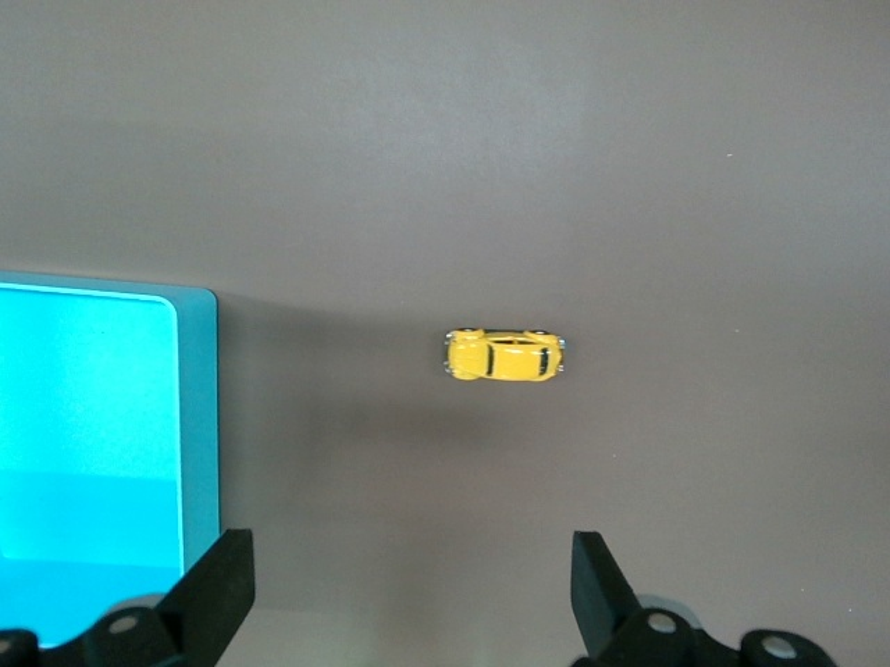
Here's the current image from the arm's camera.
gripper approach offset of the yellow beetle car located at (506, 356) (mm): 294
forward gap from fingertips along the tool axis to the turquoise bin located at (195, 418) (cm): 29
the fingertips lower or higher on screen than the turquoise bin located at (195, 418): lower
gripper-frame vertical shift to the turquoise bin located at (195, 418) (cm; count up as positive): -3
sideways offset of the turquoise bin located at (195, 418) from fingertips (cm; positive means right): -21
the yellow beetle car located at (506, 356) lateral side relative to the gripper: right
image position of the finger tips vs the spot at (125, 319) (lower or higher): lower
